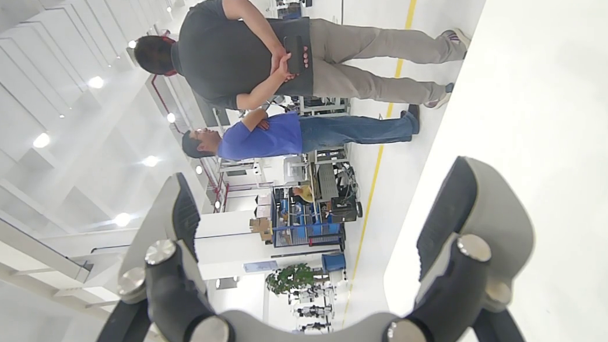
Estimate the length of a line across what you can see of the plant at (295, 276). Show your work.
Real span ≈ 113.6 cm
Opposite edges: (266, 286), (313, 271)
Apparent span = √((313 - 266)² + (286 - 271)²) = 49 px
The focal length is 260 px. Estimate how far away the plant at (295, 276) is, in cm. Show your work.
Depth = focal length · real span / apparent span = 260 · 113.6 / 49 = 602.8 cm
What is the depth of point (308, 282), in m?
5.94
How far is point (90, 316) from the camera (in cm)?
462.9
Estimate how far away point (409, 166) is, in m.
2.19
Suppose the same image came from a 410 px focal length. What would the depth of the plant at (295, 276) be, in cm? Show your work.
Depth = focal length · real span / apparent span = 410 · 113.6 / 49 = 950.5 cm
